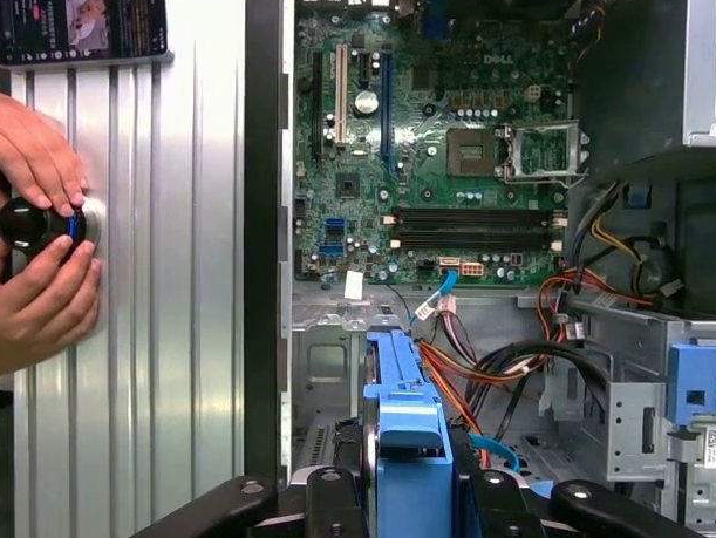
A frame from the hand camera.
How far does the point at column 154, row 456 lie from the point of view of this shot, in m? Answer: 0.448 meters
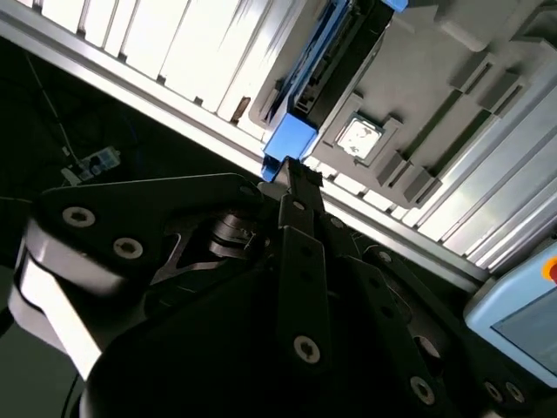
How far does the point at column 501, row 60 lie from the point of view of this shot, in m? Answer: 0.304 meters
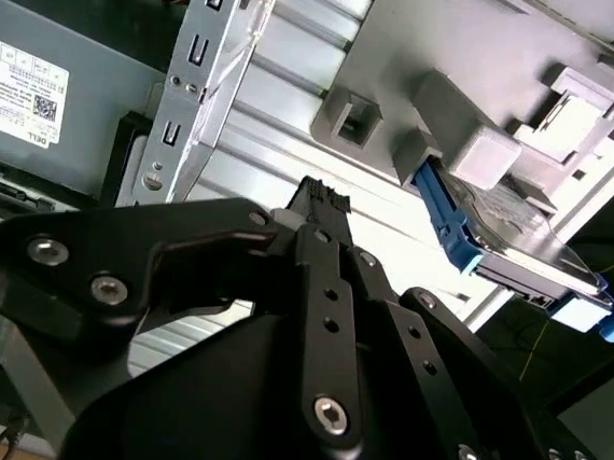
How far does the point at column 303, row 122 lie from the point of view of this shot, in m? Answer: 0.358 meters
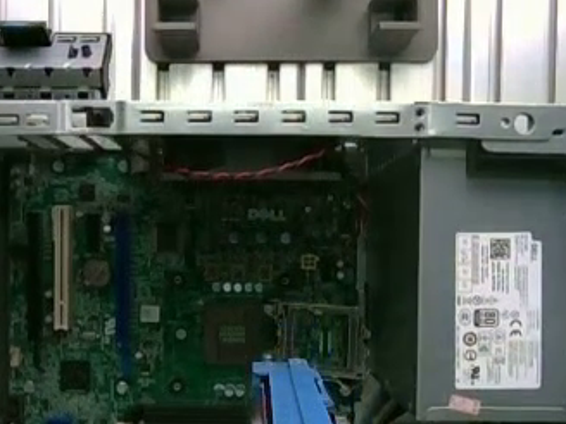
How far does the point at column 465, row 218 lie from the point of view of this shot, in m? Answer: 0.342 meters
